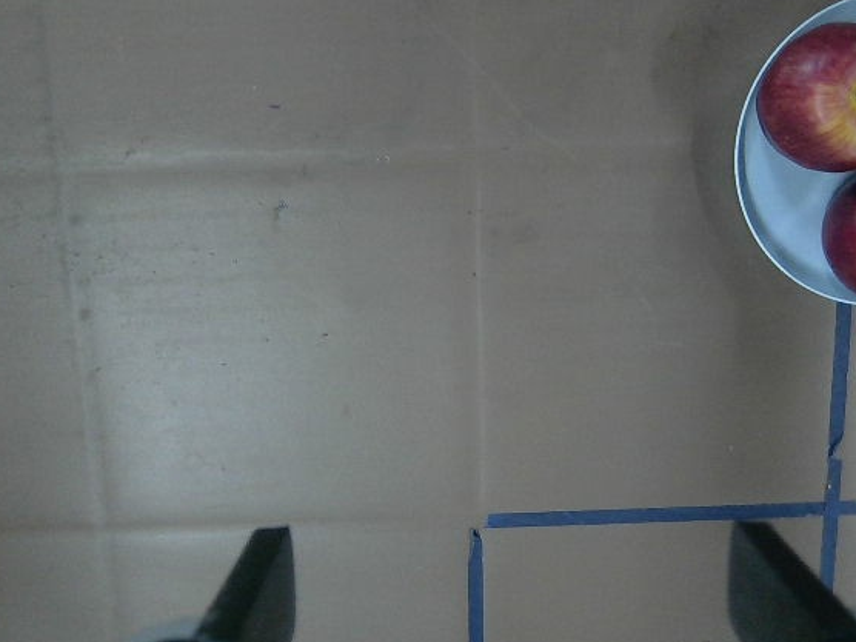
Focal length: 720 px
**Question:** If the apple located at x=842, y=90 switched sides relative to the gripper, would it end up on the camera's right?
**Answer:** No.

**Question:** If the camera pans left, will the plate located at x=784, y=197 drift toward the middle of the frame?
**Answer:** No.

